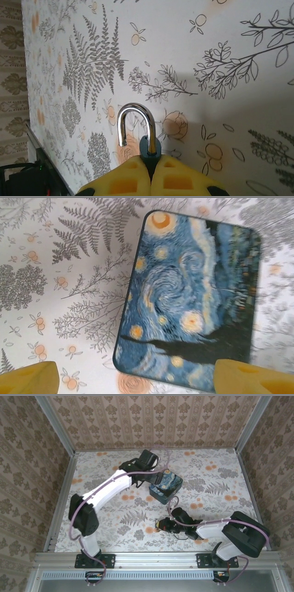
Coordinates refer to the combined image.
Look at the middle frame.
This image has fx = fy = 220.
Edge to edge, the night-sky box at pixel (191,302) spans 5.0 in.
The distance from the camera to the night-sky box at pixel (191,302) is 8.3 in.
